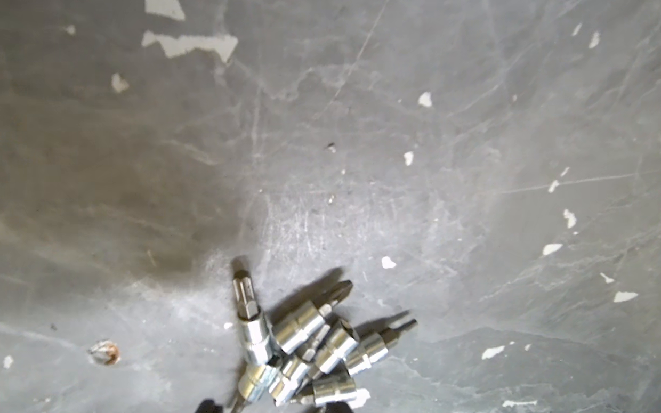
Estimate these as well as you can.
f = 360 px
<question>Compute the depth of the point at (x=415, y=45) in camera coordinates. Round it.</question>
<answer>About 12 centimetres.</answer>
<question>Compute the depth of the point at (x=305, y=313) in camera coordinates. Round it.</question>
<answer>About 13 centimetres.</answer>
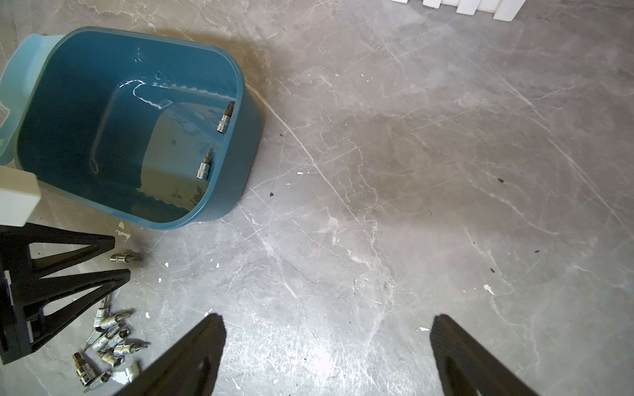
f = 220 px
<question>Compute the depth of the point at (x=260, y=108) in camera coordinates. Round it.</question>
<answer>About 27 centimetres.</answer>
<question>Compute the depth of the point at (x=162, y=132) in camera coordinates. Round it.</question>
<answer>About 28 centimetres.</answer>
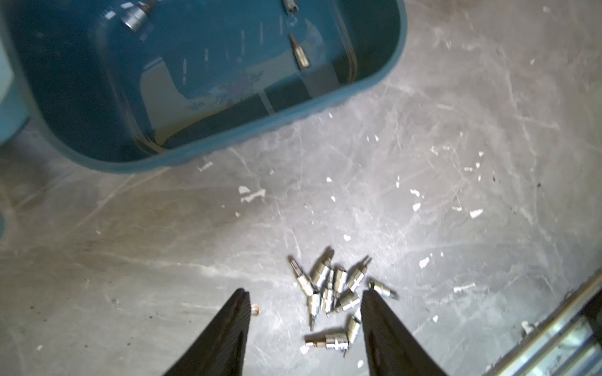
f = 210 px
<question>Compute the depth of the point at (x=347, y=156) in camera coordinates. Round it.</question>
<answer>About 21 centimetres.</answer>
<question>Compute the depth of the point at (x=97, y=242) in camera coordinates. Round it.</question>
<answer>About 18 centimetres.</answer>
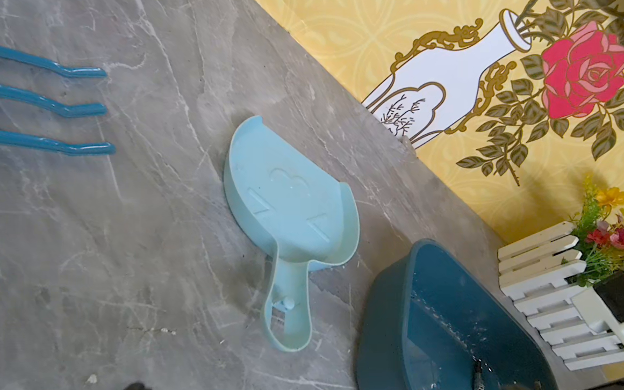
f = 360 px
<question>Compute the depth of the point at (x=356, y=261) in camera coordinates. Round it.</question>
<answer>About 37 centimetres.</answer>
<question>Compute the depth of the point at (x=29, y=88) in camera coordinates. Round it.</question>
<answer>About 24 centimetres.</answer>
